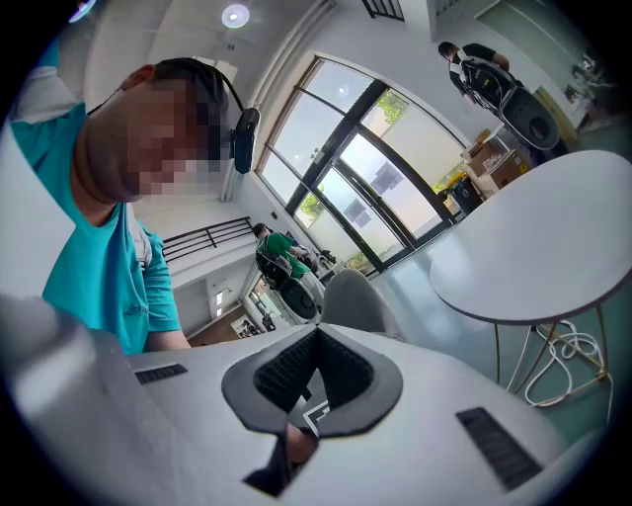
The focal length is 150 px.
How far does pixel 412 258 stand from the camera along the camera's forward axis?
2.294 m

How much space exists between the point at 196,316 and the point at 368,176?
292.06 inches

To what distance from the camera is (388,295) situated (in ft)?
6.091

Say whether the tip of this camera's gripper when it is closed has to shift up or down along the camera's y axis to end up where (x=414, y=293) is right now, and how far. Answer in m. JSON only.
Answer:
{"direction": "down", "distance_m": 0.411}

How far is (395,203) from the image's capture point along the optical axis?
7.748 ft

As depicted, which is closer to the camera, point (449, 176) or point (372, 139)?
point (449, 176)

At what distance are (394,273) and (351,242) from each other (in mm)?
1119

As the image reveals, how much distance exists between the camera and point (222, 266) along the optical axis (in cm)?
307.4

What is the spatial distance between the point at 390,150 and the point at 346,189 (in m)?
1.066

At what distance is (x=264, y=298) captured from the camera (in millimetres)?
5636

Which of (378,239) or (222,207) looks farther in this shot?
(222,207)

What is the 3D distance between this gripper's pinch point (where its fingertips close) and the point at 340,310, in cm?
51.6

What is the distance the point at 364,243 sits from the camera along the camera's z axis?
2921 millimetres

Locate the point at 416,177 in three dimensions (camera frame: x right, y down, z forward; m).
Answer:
(1.553, -1.171, 1.996)

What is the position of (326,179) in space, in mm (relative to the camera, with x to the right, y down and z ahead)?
(159, -1486, 2929)

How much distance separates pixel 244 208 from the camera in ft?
14.255

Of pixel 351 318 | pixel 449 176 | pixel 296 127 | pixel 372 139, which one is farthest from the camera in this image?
pixel 296 127

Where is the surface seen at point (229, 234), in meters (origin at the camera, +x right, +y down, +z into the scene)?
(-2.449, -0.446, 3.749)

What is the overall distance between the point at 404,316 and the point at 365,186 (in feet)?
7.277

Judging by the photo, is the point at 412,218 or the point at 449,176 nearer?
the point at 449,176

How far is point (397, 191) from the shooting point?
2.274 m

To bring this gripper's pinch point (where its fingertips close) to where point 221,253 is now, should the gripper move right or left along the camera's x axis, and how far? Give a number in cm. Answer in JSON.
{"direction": "left", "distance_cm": 225.6}

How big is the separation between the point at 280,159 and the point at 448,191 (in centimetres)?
353.8

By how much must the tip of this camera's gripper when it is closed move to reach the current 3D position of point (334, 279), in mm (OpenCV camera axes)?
(72, 66, 513)

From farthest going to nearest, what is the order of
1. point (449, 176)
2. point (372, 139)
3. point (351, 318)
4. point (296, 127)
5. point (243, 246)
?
point (243, 246)
point (296, 127)
point (372, 139)
point (449, 176)
point (351, 318)

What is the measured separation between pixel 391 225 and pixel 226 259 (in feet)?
11.804

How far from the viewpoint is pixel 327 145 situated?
8.450ft
